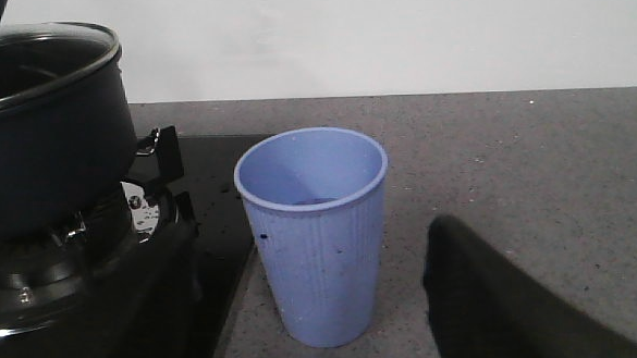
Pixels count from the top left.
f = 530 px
Getting the pot at 51,142 to the pale blue ribbed cup at 309,183 means moving it which way on screen, right or left?
=> right
Is it true that advancing the gripper 40 centimetres would make its fingertips overshoot the pot at 51,142?
=> yes
